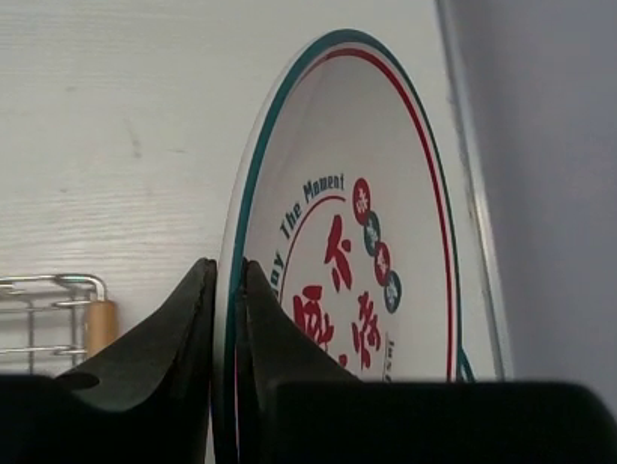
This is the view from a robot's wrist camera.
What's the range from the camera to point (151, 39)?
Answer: About 0.468 meters
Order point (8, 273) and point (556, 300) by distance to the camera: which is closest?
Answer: Point (8, 273)
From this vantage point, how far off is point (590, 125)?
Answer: About 0.454 meters
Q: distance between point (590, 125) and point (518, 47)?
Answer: About 0.106 meters
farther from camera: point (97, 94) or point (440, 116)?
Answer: Point (440, 116)
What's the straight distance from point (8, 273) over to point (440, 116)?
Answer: About 0.377 meters
